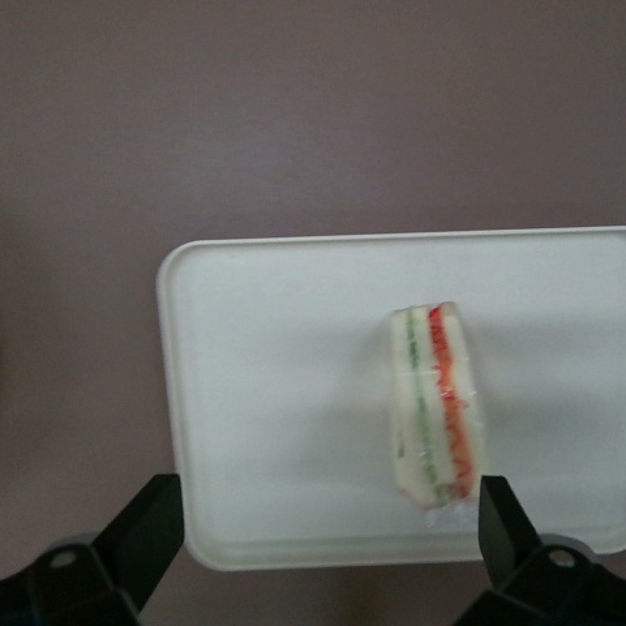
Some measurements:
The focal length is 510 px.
Question: Do you have the flat cream rectangular tray in sight? Return a boolean.
Answer: true

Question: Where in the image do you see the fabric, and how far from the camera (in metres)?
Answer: no fabric in view

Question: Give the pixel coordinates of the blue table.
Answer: not visible

Question: how far is the small triangular layered sandwich at pixel (434, 406) off the gripper centerline, left or right?
Answer: right by 0.056m

